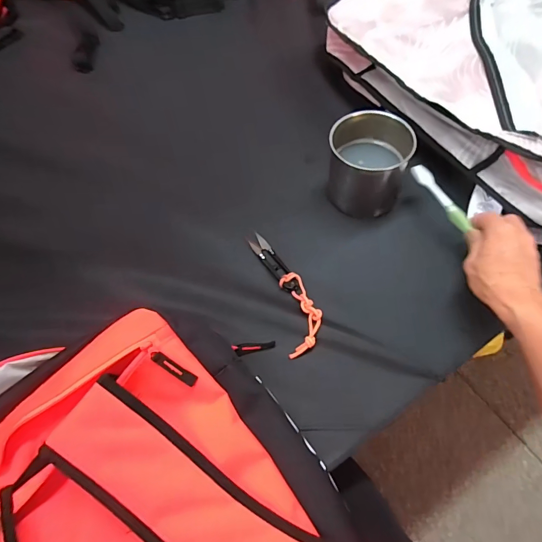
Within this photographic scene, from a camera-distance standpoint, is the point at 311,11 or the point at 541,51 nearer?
the point at 541,51

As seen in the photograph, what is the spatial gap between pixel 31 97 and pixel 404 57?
2.033ft

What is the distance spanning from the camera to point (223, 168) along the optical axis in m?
0.564

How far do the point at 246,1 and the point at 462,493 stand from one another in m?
1.286

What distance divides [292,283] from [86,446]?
26.8 cm

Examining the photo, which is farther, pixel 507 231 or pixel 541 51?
pixel 541 51

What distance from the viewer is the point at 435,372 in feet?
1.343

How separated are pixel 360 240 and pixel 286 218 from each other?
11.2 cm

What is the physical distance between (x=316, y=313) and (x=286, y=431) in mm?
134

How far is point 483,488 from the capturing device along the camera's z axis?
0.964m

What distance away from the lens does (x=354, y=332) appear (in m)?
0.431

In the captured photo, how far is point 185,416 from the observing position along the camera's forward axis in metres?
0.359

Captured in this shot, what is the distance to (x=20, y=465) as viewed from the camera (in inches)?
14.07

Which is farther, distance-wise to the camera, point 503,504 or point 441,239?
point 503,504

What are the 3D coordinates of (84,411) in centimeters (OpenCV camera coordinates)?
(-16.3, 12.4, 33.6)

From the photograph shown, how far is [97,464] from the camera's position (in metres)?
0.327

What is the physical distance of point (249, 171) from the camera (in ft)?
1.893

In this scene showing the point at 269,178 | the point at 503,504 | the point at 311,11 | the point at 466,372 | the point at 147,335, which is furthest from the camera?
the point at 466,372

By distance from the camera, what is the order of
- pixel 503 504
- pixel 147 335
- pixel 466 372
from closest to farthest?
pixel 147 335 < pixel 503 504 < pixel 466 372

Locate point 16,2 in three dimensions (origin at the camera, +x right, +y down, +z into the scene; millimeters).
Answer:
(-513, -541, 839)

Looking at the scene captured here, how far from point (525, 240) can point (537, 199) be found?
110mm

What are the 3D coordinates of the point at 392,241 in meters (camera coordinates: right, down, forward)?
(0.173, -0.041, 0.538)

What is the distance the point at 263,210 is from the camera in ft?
1.849
